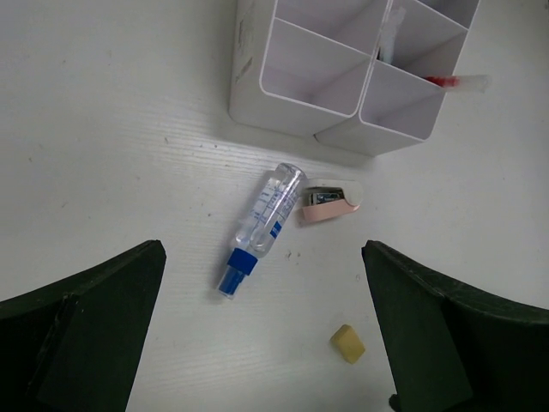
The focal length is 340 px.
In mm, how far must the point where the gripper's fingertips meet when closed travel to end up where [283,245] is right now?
178

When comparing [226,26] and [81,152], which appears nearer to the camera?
[81,152]

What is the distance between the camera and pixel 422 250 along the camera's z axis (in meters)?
0.416

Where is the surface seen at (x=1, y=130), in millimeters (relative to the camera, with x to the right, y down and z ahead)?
(-193, -56, 233)

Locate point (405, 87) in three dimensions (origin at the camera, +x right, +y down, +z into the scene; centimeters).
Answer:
(12.3, -11.8, 32.0)

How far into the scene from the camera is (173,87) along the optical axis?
29.1 centimetres

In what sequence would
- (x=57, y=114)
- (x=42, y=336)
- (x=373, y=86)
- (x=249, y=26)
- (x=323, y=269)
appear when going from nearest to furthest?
(x=42, y=336) → (x=57, y=114) → (x=249, y=26) → (x=373, y=86) → (x=323, y=269)

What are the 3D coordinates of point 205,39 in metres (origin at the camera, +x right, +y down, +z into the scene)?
(-0.066, -0.158, 0.309)

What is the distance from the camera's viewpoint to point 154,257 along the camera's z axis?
0.140 meters

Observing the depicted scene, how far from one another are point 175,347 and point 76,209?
13.3 cm

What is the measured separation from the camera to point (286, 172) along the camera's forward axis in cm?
30.3

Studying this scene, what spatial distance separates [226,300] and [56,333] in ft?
0.734

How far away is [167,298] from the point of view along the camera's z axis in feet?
0.896

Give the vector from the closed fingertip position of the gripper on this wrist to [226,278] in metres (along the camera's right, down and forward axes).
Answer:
(-0.036, 0.040, 0.129)

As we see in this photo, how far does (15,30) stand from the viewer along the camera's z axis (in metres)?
0.242

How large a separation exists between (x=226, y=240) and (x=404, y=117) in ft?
0.756

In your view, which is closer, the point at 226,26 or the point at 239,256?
the point at 239,256

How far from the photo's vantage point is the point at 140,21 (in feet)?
0.929

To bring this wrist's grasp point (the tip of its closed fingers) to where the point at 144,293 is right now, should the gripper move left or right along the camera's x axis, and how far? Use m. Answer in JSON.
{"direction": "left", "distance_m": 0.045}

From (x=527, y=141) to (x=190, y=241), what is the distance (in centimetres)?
58.4

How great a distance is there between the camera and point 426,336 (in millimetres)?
90

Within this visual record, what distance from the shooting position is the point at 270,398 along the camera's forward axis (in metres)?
0.305

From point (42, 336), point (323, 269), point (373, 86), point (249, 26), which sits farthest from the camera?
point (323, 269)

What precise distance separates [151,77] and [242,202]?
132 mm

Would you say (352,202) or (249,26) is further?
(352,202)

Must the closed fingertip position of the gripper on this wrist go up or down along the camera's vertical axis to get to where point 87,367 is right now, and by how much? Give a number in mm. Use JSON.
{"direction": "down", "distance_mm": 26}

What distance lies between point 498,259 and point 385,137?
0.310m
